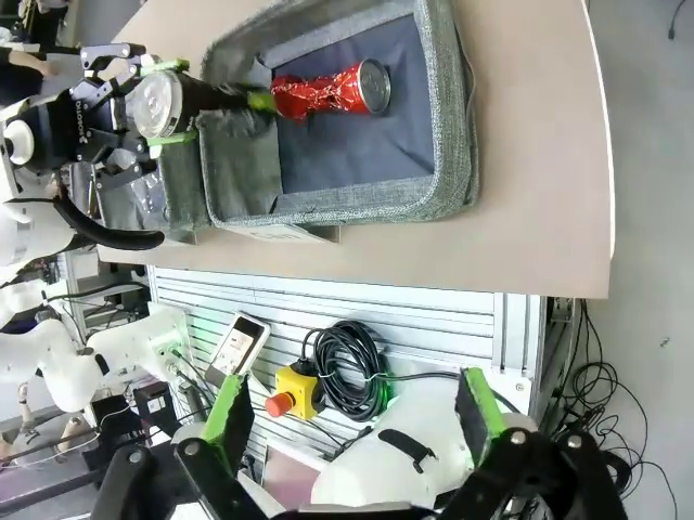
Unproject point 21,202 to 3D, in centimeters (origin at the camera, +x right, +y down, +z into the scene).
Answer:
(-31.0, -6.2, 27.6)

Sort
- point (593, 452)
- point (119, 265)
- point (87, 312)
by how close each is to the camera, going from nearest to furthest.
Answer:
point (593, 452) < point (87, 312) < point (119, 265)

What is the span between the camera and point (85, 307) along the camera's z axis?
1.995m

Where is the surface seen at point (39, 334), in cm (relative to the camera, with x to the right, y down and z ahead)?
(-74.3, 16.3, 73.0)

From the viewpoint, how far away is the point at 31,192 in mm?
285

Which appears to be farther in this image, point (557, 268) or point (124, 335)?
point (124, 335)

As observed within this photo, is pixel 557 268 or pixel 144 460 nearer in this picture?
pixel 144 460

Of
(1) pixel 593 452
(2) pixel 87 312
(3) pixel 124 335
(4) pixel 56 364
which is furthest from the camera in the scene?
(2) pixel 87 312

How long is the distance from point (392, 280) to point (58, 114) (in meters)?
0.362

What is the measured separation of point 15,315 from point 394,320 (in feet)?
7.608

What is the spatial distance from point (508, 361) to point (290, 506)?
0.518 meters

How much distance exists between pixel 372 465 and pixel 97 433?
290.1 centimetres

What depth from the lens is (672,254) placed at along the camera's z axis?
806 millimetres

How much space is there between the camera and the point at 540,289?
30.7 centimetres

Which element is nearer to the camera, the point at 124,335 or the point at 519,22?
the point at 519,22

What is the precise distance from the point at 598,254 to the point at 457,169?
13.5 centimetres

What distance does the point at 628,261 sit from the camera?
0.894 m

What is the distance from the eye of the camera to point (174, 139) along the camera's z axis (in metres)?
0.274

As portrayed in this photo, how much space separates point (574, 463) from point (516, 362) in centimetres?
41.7

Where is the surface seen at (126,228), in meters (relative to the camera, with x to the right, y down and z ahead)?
(-0.436, -0.077, 0.688)

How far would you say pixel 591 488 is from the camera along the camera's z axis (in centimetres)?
7.1

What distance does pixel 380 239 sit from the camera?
0.399 m

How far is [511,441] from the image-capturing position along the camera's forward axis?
95 mm
